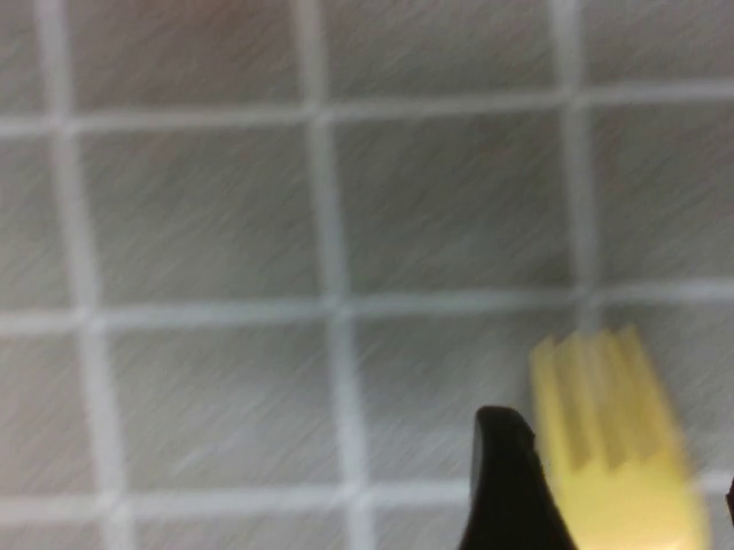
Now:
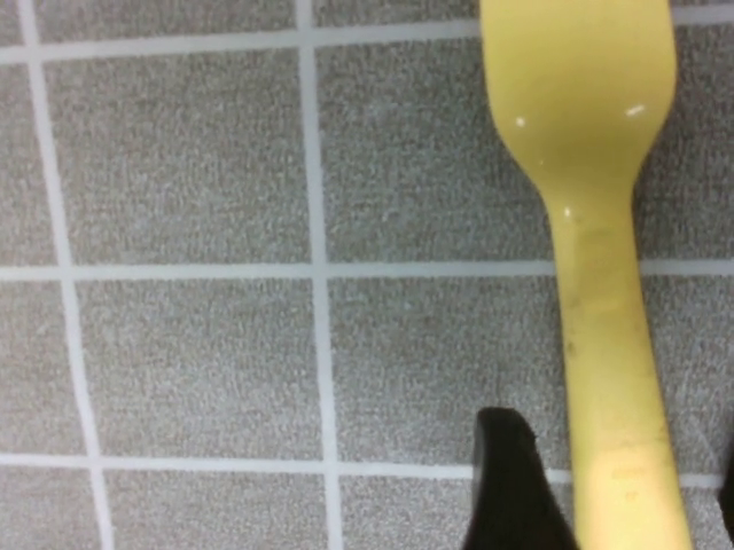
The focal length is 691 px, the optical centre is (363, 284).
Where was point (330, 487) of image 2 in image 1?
out of view
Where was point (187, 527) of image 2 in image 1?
out of view
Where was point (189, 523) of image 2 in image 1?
out of view
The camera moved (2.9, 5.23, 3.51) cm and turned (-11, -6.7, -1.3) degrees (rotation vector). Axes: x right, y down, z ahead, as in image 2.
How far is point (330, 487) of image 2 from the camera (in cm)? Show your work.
Same point in image 1: out of view, so can't triangulate
Estimated depth ≈ 14.8 cm
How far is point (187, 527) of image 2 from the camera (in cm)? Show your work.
Same point in image 1: out of view, so can't triangulate
Estimated depth ≈ 15.7 cm
